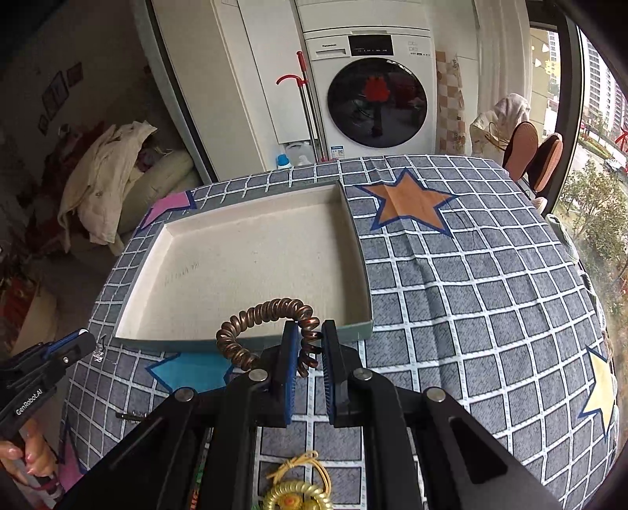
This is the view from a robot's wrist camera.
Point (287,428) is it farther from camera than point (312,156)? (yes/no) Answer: No
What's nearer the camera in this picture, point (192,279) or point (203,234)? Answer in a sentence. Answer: Point (192,279) is closer to the camera.
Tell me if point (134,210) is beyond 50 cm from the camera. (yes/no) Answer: Yes
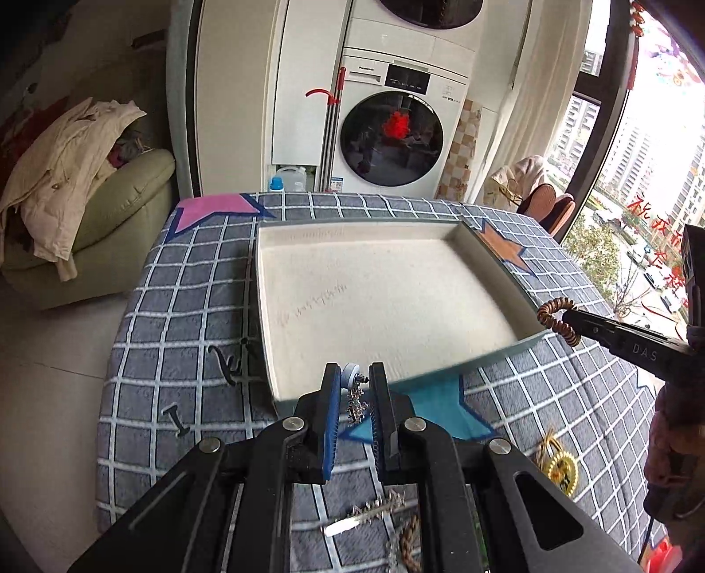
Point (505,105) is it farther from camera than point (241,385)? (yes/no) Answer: Yes
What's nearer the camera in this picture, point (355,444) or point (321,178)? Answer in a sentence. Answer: Point (355,444) is closer to the camera.
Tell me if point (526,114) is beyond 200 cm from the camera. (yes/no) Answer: No
